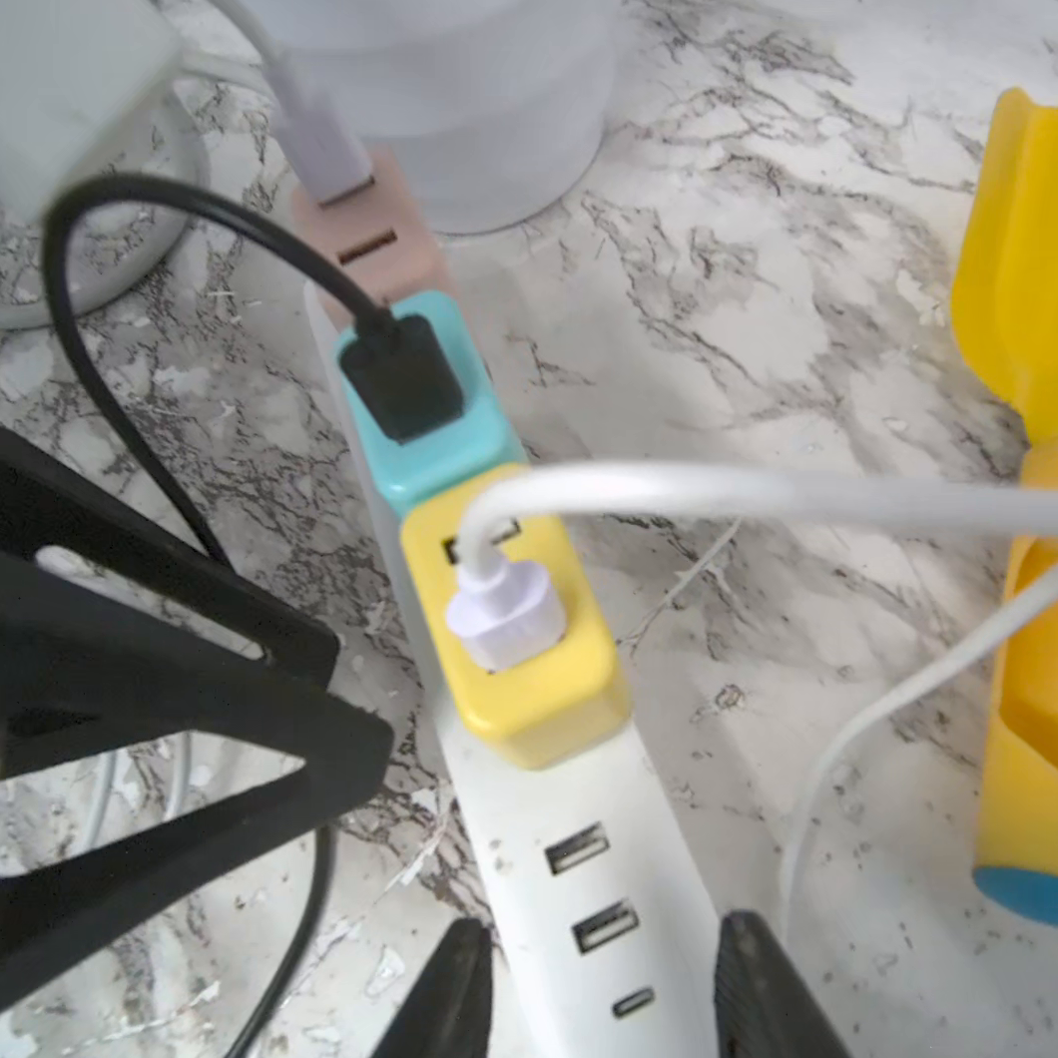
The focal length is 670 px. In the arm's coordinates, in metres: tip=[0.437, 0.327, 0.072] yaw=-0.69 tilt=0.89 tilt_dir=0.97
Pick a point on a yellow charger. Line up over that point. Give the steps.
Yellow charger: pixel (535, 696)
Spot straight below the gripper: (610, 945)
Gap right in the image ~ -0.007 m
Gap up in the image ~ 0.032 m
Image right, in the arm's axes = (cos(yaw), sin(yaw)) = (cos(-0.69), sin(-0.69)) = (0.771, -0.637)
Image up, in the arm's axes = (-sin(yaw), cos(yaw)) = (0.637, 0.771)
Move = gap right * image right + gap up * image up = -0.007 * (0.771, -0.637) + 0.032 * (0.637, 0.771) = (0.015, 0.029) m
Goal = tip + move = (0.437, 0.327) + (0.015, 0.029) = (0.452, 0.356) m
Length of the move = sqrt(0.015**2 + 0.029**2) = 0.033 m
Lined up already (within 0.02 m)? 0.033 >= 0.02, so no
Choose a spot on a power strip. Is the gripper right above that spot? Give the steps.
Power strip: pixel (649, 843)
Spot straight below the gripper: (610, 945)
Gap right in the image ~ 0.007 m
Gap up in the image ~ 0.016 m
Image right, in the arm's axes = (cos(yaw), sin(yaw)) = (cos(-0.69), sin(-0.69)) = (0.771, -0.637)
Image up, in the arm's axes = (-sin(yaw), cos(yaw)) = (0.637, 0.771)
Move = gap right * image right + gap up * image up = 0.007 * (0.771, -0.637) + 0.016 * (0.637, 0.771) = (0.016, 0.008) m
Goal = tip + move = (0.437, 0.327) + (0.016, 0.008) = (0.453, 0.335) m
Length of the move = sqrt(0.016**2 + 0.008**2) = 0.018 m
Lined up (within 0.02 m)? 0.018 < 0.02, so yes
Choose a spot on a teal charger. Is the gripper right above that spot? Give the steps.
Teal charger: pixel (390, 470)
Spot straight below the gripper: (610, 945)
Gap right in the image ~ -0.034 m
Gap up in the image ~ 0.069 m
Image right, in the arm's axes = (cos(yaw), sin(yaw)) = (cos(-0.69), sin(-0.69)) = (0.771, -0.637)
Image up, in the arm's axes = (-sin(yaw), cos(yaw)) = (0.637, 0.771)
Move = gap right * image right + gap up * image up = -0.034 * (0.771, -0.637) + 0.069 * (0.637, 0.771) = (0.018, 0.075) m
Goal = tip + move = (0.437, 0.327) + (0.018, 0.075) = (0.455, 0.402) m
Length of the move = sqrt(0.018**2 + 0.075**2) = 0.077 m
Lined up (within 0.02 m)? 0.077 >= 0.02, so no
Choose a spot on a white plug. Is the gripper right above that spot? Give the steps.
White plug: pixel (505, 614)
Spot straight below the gripper: (610, 945)
Gap right in the image ~ -0.008 m
Gap up in the image ~ 0.038 m
Image right, in the arm's axes = (cos(yaw), sin(yaw)) = (cos(-0.69), sin(-0.69)) = (0.771, -0.637)
Image up, in the arm's axes = (-sin(yaw), cos(yaw)) = (0.637, 0.771)
Move = gap right * image right + gap up * image up = -0.008 * (0.771, -0.637) + 0.038 * (0.637, 0.771) = (0.018, 0.034) m
Goal = tip + move = (0.437, 0.327) + (0.018, 0.034) = (0.455, 0.361) m
Length of the move = sqrt(0.018**2 + 0.034**2) = 0.038 m
Lined up (within 0.02 m)? 0.038 >= 0.02, so no
